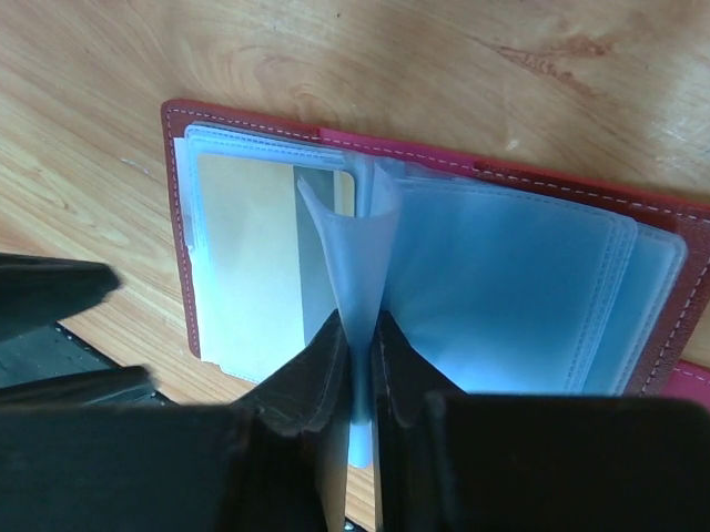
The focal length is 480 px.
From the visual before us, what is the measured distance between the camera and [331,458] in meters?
0.078

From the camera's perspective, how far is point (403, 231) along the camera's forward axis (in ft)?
0.414

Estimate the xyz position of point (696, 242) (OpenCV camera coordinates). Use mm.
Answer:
(74, -5, 102)

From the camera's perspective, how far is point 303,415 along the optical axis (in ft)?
0.228

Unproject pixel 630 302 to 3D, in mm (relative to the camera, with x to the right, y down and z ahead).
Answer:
(64, 8, 108)

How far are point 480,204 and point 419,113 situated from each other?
0.093 feet

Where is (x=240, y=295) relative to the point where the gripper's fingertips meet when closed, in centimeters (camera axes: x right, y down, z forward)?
(-3.6, -0.7, 1.7)

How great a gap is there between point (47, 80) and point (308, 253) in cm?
12.0

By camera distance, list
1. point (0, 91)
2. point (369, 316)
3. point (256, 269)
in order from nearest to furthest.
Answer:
point (369, 316) < point (256, 269) < point (0, 91)

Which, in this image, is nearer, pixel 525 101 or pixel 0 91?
pixel 525 101

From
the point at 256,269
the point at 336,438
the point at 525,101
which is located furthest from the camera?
the point at 256,269

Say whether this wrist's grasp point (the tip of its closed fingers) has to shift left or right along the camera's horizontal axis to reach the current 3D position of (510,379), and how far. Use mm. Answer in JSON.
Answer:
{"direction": "right", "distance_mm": 47}

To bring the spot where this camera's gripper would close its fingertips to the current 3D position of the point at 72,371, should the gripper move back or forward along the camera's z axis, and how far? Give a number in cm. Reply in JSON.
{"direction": "forward", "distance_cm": 11.4}

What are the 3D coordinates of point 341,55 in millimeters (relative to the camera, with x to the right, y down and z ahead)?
(-4, -54, 122)

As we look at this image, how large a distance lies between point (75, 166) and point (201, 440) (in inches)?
7.51

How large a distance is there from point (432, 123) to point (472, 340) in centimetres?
5.9

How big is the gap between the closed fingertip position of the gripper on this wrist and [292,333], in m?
0.023

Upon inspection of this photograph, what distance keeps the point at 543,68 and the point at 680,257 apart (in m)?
0.051

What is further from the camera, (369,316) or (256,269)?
(256,269)

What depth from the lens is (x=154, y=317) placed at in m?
0.210

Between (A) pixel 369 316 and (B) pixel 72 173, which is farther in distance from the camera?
(B) pixel 72 173

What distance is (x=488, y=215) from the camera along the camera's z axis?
0.375 feet

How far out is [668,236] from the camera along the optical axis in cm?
10.0

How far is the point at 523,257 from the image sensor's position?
11.5 cm

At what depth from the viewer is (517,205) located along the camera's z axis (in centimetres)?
11.1

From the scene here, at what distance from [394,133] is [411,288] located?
0.042 meters

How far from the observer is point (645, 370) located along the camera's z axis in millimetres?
115
